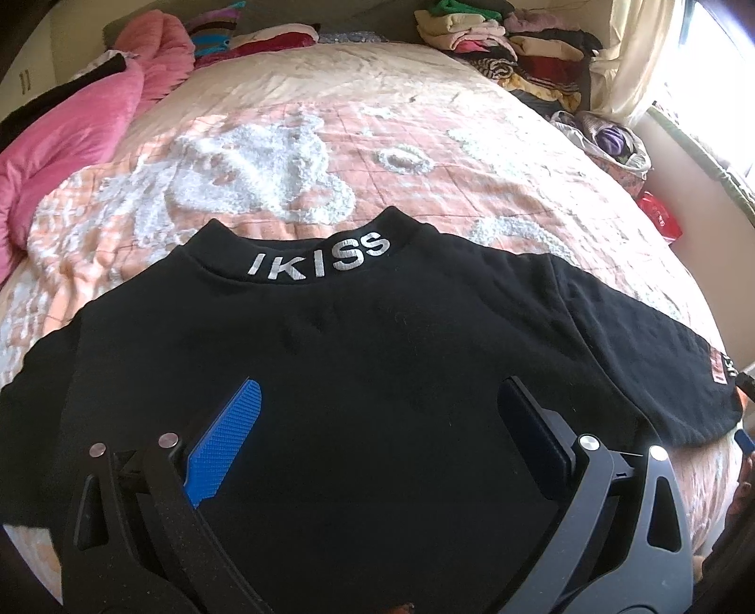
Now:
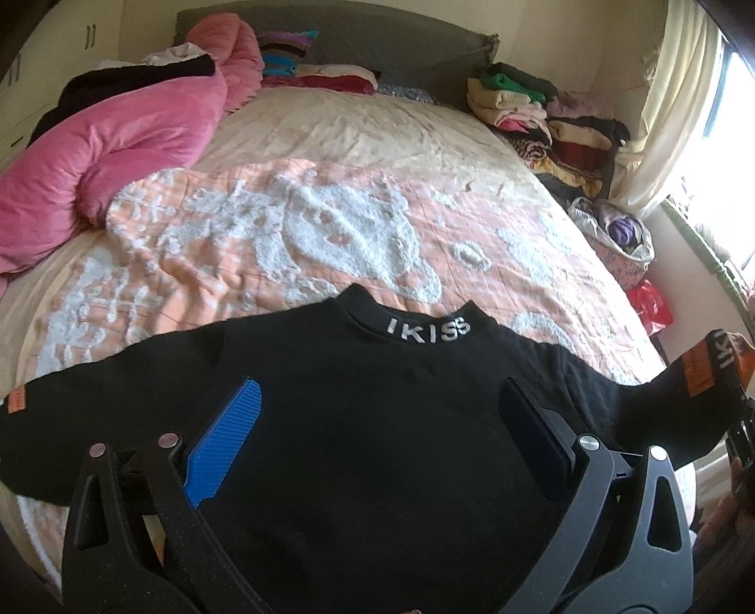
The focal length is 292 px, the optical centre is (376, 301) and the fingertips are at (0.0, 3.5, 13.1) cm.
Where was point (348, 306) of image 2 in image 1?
[199, 251]
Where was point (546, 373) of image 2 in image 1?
[535, 299]
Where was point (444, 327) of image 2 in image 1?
[335, 249]
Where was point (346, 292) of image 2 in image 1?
[198, 235]
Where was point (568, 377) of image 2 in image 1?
[573, 303]
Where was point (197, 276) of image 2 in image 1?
[75, 266]
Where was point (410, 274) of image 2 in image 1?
[309, 193]
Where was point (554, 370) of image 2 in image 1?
[548, 292]
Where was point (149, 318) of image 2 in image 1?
[43, 324]
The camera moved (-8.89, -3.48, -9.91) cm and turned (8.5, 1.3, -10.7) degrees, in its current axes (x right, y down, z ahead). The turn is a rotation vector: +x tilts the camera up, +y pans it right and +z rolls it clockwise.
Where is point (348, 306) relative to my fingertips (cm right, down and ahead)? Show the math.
In image 1: (199, 251)
Lens distortion: too large to triangulate
Depth by eye ≈ 26.3 cm
Right of the camera = (x - centre x) · depth / focal length = (348 - 376) · 26.3 / 292 = -2.5 cm
Down from the camera = (y - centre y) · depth / focal length = (306 - 301) · 26.3 / 292 = 0.5 cm
Offset = (right, down, depth) - fingertips = (-2.5, 0.5, 26.3) - (0.0, 3.5, 13.1) = (-2.5, -3.0, 13.2) cm
Would closing now pinch that exact spot? no
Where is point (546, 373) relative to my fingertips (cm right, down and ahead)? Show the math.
In image 1: (535, 299)
Lens distortion: too large to triangulate
Depth by eye ≈ 26.9 cm
Right of the camera ≈ 18.3 cm
Down from the camera ≈ 7.8 cm
Offset = (right, down, depth) - fingertips = (18.3, 7.8, 26.9) - (0.0, 3.5, 13.1) = (18.3, 4.3, 13.8) cm
Would closing now pinch that exact spot? no
